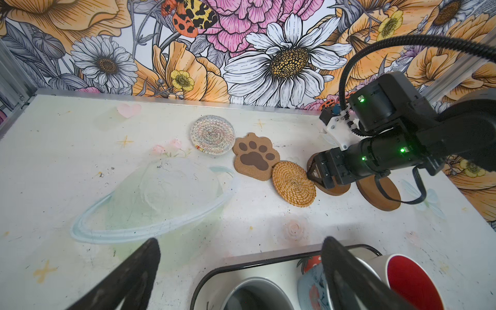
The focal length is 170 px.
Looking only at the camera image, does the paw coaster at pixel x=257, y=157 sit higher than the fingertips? Yes.
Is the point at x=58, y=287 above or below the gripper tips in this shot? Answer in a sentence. In the shot, the point at x=58, y=287 is below the gripper tips.
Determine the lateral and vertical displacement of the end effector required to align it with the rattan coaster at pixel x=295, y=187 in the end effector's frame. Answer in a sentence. Move the gripper 12.2 centimeters to the right and 15.6 centimeters down.
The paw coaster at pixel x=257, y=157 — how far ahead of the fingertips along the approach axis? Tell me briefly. About 30.2 centimeters.
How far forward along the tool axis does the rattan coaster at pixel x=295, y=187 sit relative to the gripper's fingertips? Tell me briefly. Approximately 24.5 centimeters.
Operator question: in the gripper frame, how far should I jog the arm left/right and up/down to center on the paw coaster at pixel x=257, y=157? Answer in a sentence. Aligning the claw with the paw coaster at pixel x=257, y=157 in the end effector's frame takes 4.2 centimeters to the right and 11.5 centimeters down.
